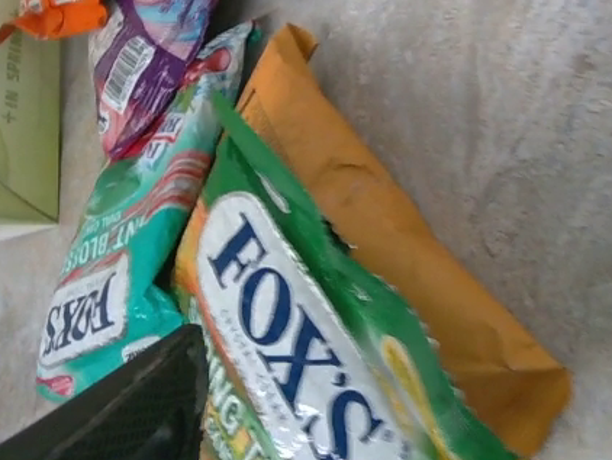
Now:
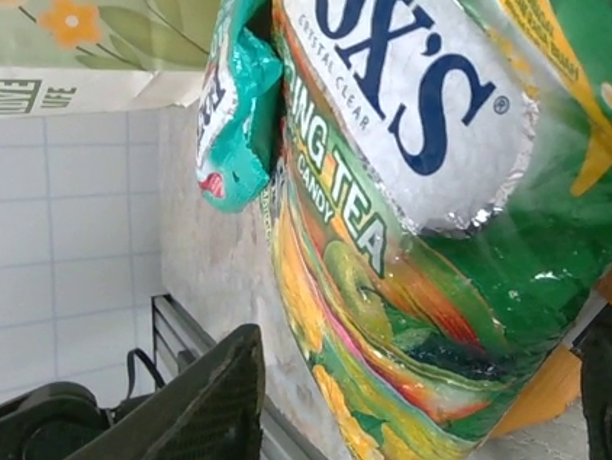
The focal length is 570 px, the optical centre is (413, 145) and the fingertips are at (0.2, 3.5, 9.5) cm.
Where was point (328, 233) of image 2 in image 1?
out of view
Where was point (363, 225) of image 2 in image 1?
out of view
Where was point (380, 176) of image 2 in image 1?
out of view
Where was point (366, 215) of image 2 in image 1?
out of view
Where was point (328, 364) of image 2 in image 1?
out of view
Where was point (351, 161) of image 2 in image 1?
[266, 443]
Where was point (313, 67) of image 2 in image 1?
[233, 356]
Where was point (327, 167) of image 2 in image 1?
[239, 438]
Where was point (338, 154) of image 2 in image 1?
[254, 433]
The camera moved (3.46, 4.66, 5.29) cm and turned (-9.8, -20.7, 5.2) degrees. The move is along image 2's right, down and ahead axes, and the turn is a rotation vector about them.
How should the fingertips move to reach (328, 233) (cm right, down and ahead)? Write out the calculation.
Same point in image 1: out of view, so can't triangulate
Estimated depth ≈ 11.6 cm
Right of the camera = (x − centre x) × depth / focal length = (328 − 413) × 11.6 / 570 = -1.7 cm
Down from the camera = (y − centre y) × depth / focal length = (233 − 145) × 11.6 / 570 = 1.8 cm
From the fingertips = (right, down, depth) − fingertips = (-1.7, 1.8, 11.6) − (0.2, 3.5, 9.5) = (-1.9, -1.7, 2.1) cm
Between the fingers? no
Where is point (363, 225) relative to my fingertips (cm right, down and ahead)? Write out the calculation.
Same point in image 1: out of view, so can't triangulate
Estimated depth ≈ 10.3 cm
Right of the camera = (x − centre x) × depth / focal length = (363 − 413) × 10.3 / 570 = -0.9 cm
Down from the camera = (y − centre y) × depth / focal length = (225 − 145) × 10.3 / 570 = 1.4 cm
From the fingertips = (right, down, depth) − fingertips = (-0.9, 1.4, 10.3) − (0.2, 3.5, 9.5) = (-1.1, -2.1, 0.8) cm
Between the fingers? no
